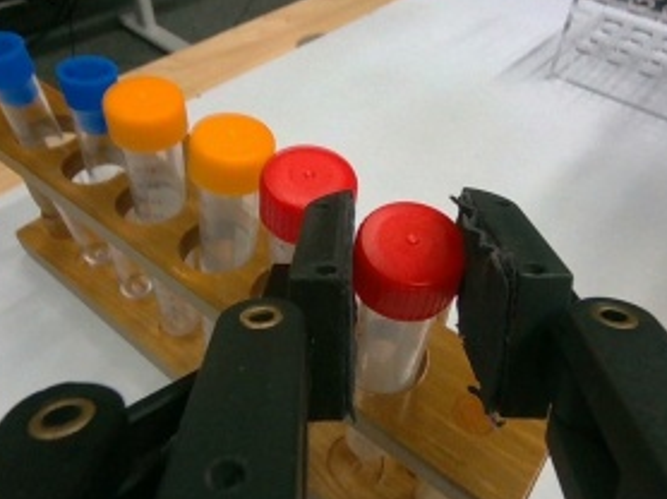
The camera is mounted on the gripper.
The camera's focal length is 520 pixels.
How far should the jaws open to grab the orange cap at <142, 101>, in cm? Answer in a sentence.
The physical width of the orange cap at <142, 101> comes out to 2.0 centimeters.
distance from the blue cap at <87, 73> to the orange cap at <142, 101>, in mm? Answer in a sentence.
distance from the blue cap at <87, 73> to the orange cap at <142, 101> is roughly 35 millimeters
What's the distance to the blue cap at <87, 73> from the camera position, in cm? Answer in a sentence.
The z-distance from the camera to the blue cap at <87, 73> is 15.6 centimeters.
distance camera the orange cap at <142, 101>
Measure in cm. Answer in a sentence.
The distance between the lens and the orange cap at <142, 101> is 13.6 centimeters.
